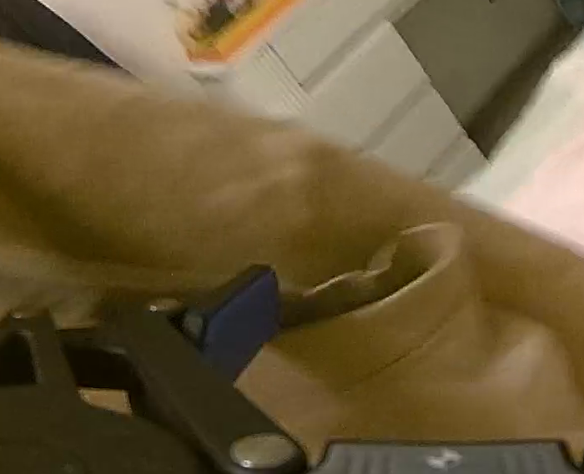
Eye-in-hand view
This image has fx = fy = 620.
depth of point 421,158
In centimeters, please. Looks like 144.0 centimeters.
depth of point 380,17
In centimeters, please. Looks like 129.4 centimeters.
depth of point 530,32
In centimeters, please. Looks like 195.2 centimeters.
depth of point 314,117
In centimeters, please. Looks like 129.2 centimeters.
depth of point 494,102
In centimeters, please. Looks like 196.6 centimeters.
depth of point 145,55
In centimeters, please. Looks like 146.1 centimeters.
